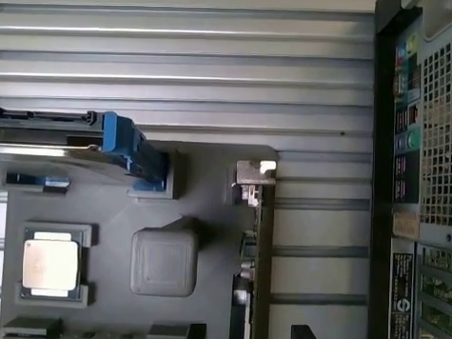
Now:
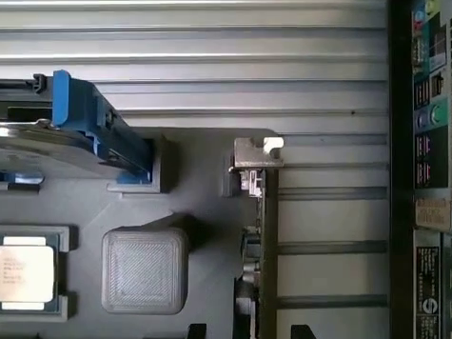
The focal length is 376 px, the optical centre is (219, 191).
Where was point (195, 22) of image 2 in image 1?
[206, 49]
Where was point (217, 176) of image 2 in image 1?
[221, 186]
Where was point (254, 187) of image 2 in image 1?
[252, 198]
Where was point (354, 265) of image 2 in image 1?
[338, 267]
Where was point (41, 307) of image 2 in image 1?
[65, 294]
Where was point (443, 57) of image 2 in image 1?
[418, 92]
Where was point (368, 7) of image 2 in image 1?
[358, 40]
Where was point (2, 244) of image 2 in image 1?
[33, 238]
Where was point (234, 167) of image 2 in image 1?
[236, 183]
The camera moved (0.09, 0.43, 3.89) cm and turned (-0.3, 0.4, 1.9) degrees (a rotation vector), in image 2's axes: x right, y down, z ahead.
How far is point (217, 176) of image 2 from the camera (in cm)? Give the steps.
Same point in image 1: (221, 186)
Lens distortion: small
Without the rotation = (221, 186) rotated by (0.3, -0.4, -1.9) degrees = (218, 184)
Shift in y = 184 - 176 = 8 px, too small to triangulate
Estimated depth ≈ 26.9 cm
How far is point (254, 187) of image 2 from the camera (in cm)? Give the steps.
Same point in image 1: (252, 198)
Lens distortion: small
Without the rotation = (252, 198) rotated by (0.3, -0.4, -1.9) degrees = (250, 195)
Shift in y = 195 - 187 = 8 px, too small to triangulate
Estimated depth ≈ 19.3 cm
